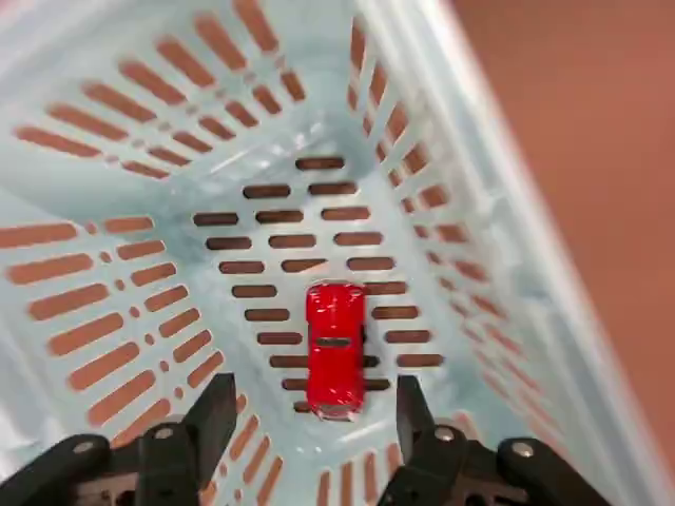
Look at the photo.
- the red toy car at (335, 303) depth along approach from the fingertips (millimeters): 151
